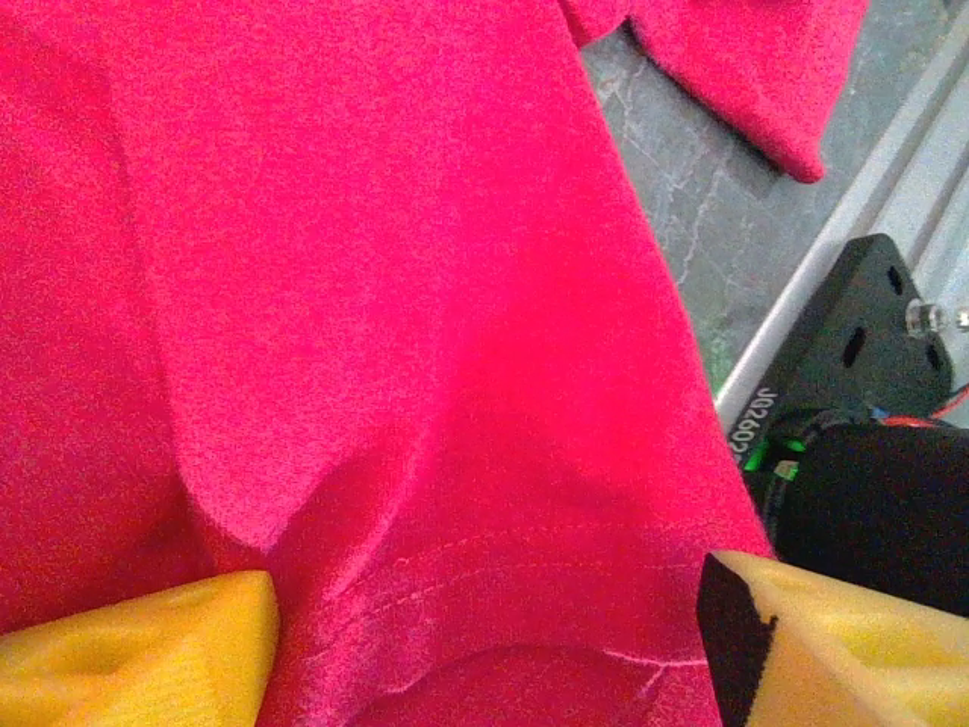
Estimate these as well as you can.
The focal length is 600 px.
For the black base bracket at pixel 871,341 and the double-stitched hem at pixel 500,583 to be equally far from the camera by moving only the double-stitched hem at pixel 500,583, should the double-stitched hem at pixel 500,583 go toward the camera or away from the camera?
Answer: away from the camera
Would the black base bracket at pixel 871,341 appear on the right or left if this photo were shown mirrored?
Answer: left
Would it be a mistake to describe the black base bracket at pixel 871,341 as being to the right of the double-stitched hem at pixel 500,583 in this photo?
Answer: no
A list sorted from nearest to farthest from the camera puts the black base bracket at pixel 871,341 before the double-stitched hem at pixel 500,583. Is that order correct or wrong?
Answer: wrong
